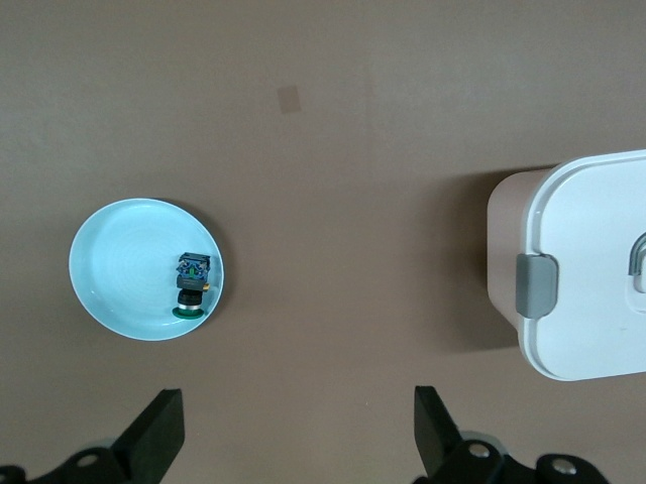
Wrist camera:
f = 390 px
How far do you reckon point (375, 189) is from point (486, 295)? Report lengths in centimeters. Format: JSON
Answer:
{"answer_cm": 21.9}
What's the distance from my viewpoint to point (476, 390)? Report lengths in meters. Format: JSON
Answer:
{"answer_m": 0.581}
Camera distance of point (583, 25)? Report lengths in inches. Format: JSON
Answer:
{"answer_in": 18.5}
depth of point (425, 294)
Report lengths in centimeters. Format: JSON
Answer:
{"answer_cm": 53.8}
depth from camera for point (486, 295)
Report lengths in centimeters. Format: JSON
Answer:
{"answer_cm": 54.5}
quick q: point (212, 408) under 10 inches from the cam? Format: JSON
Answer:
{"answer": false}
